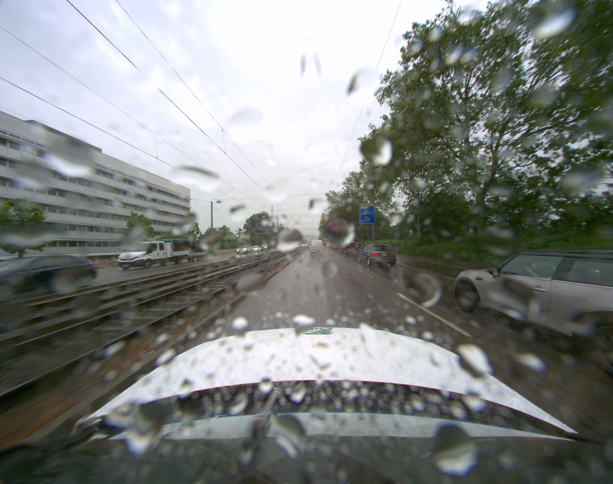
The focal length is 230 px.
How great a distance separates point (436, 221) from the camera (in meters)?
20.7

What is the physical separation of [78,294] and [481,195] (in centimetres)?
2081

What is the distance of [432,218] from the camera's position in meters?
20.5

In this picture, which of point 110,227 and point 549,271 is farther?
point 110,227

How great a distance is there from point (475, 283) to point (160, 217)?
89.1 m

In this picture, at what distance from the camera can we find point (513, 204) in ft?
38.5

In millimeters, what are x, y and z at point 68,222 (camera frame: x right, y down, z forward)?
(-51140, -3841, 48430)

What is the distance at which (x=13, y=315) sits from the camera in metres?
5.81

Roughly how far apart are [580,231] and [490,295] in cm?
1162

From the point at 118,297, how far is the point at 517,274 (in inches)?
403

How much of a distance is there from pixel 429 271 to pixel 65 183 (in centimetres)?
6942

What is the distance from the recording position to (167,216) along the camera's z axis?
78757mm

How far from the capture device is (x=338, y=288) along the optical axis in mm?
7482

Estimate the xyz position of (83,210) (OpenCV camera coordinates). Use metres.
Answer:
(-50.74, -6.57, 51.20)

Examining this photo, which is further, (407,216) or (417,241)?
(407,216)

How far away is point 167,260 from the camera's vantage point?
20438 millimetres

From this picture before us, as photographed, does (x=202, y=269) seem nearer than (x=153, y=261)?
Yes

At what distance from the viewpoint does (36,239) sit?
21845mm

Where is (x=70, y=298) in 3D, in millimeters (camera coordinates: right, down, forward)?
(-7639, 1811, 7292)

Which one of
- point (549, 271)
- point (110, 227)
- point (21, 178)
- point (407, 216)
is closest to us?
point (549, 271)

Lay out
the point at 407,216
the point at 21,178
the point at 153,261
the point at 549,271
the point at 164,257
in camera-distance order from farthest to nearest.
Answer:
1. the point at 21,178
2. the point at 407,216
3. the point at 164,257
4. the point at 153,261
5. the point at 549,271

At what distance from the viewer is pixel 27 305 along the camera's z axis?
696cm

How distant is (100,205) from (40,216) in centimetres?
4232
